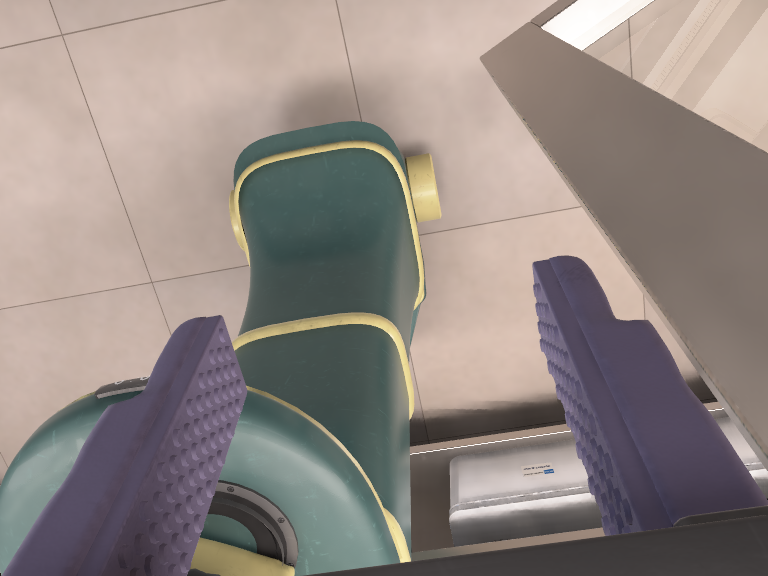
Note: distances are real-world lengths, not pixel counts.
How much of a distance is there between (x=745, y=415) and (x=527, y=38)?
0.556m

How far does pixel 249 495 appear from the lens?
0.589 meters

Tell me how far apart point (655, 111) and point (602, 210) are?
0.259ft

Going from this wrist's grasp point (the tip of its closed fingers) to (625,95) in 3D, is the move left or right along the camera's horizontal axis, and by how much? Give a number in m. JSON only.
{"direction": "right", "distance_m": 0.127}

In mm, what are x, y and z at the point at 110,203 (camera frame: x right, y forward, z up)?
(-654, 1731, 202)

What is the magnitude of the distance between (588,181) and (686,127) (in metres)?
0.045

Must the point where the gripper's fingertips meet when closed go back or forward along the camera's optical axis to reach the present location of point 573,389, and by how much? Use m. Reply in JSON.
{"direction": "back", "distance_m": 0.041}

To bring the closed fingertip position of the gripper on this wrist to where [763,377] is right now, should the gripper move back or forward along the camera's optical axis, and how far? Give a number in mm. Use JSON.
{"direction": "forward", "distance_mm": 19}

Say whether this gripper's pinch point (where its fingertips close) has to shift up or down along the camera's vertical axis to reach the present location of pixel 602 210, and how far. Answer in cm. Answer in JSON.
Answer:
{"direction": "up", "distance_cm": 4.0}

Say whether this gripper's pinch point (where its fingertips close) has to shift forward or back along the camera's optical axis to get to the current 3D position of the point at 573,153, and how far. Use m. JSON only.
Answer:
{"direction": "forward", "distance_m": 0.210}

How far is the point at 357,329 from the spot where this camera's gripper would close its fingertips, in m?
0.909

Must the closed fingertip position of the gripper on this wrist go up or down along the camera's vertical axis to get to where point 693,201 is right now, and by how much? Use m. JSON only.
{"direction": "up", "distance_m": 0.039}

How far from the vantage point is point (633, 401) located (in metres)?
0.098

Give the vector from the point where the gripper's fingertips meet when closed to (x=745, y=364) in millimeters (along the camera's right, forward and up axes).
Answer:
(89, 26, -10)

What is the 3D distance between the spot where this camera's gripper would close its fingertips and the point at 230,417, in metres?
0.036

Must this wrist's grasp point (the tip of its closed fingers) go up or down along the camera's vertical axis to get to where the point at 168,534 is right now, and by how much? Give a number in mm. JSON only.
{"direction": "down", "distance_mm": 29}

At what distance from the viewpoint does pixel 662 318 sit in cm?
25.0

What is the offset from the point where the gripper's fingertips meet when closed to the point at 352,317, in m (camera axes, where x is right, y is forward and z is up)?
(-0.047, 0.924, -0.035)

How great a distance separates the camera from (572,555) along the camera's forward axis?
0.201 ft

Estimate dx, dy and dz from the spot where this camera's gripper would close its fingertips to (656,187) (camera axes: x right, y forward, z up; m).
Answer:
(0.105, 0.127, 0.047)
